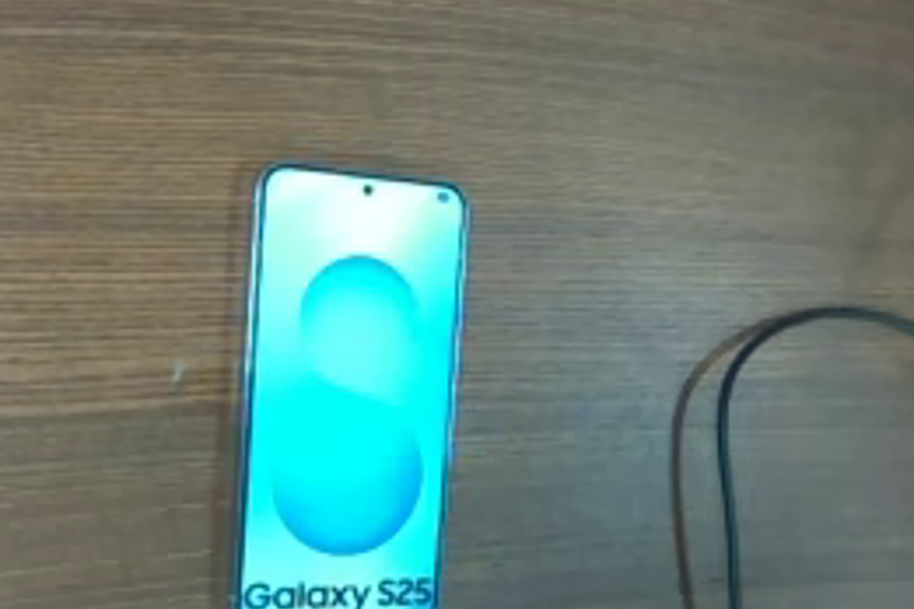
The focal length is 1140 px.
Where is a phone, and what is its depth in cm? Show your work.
Position in the image: (358, 236)
Opposite edges: (246, 397), (452, 411)
Span in pixels = √((452 − 246)² + (411 − 397)²) = 206 px
Real span ≈ 6.9 cm
Distance from the camera = focal length × real span / span in pixels = 1140 × 6.9 / 206 = 38.2 cm
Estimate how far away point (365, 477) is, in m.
0.364
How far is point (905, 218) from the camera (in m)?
0.462
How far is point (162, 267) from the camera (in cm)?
34.0
